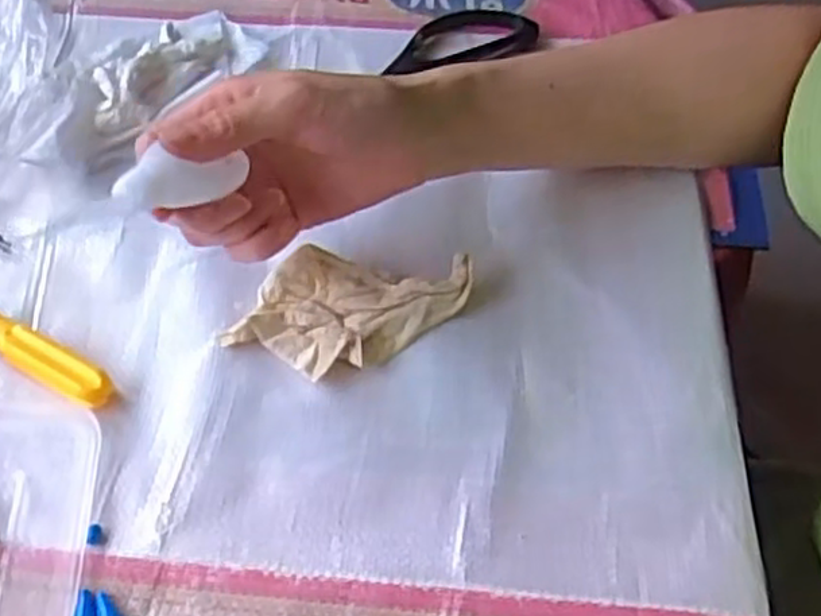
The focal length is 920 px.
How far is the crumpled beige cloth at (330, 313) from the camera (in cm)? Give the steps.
Opposite edges: (220, 343), (472, 264)
Actual size ≈ 12.3 cm
Apparent size = √((472 − 220)² + (343 − 264)²) = 264 px
Distance = focal length × actual size / apparent size = 920 × 12.3 / 264 = 42.9 cm
